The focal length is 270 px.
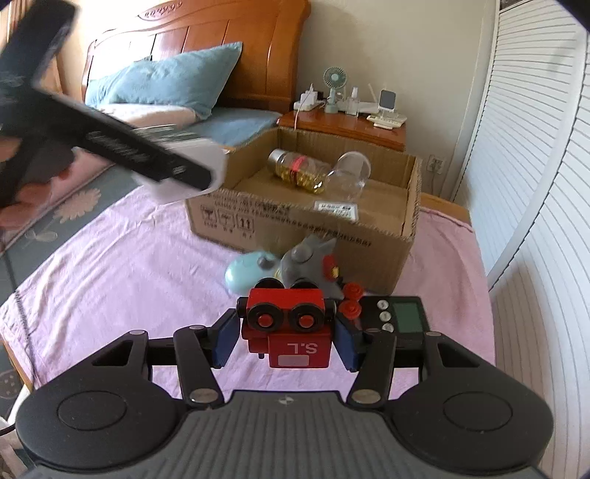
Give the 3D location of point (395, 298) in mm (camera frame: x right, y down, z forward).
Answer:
(111, 46, 260)

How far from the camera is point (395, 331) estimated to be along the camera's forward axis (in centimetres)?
23.3

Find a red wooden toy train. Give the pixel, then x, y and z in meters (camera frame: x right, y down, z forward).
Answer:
(289, 329), at (0.002, 0.035, 0.123)

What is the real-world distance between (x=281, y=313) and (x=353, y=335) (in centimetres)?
3.8

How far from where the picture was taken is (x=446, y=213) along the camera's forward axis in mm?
402

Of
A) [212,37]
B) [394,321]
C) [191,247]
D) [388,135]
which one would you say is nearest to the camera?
[394,321]

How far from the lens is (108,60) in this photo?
4.147 ft

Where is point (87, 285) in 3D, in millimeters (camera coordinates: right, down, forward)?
(-240, 40, 267)

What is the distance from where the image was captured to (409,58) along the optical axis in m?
0.900

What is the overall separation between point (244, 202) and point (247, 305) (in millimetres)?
161

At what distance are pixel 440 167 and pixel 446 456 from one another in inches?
56.05

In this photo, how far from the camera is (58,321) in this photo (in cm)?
22.4

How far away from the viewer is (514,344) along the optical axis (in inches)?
14.63

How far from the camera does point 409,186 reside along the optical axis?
16.27 inches

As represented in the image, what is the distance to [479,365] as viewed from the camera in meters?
0.060

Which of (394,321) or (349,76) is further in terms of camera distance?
(349,76)

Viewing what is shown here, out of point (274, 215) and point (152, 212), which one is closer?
point (274, 215)
